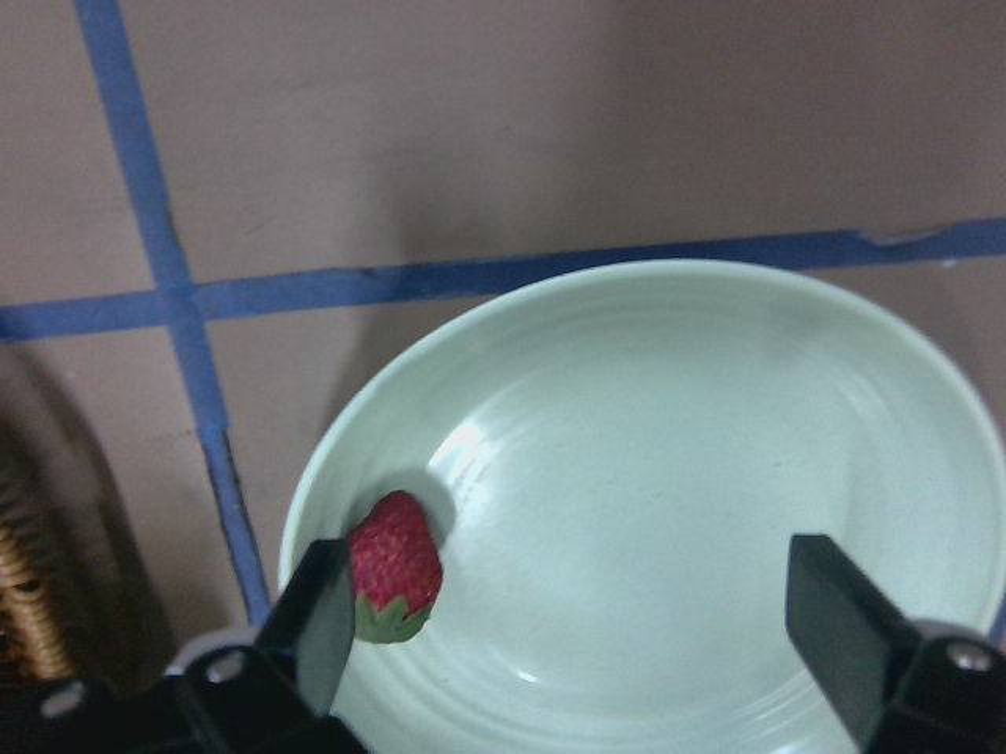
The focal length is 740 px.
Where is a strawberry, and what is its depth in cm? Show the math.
Location: (396, 569)
Opposite edges: (390, 494), (401, 640)
Span in the image = √((401 − 390)² + (640 − 494)²) = 146 px
True span ≈ 3.9 cm
Depth = focal length × true span ÷ span in the image = 740 × 3.9 ÷ 146 = 19.8 cm
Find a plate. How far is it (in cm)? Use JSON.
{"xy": [616, 439], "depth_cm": 20.0}
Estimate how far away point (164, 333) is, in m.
0.194
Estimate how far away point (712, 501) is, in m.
0.210
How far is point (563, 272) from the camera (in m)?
0.186
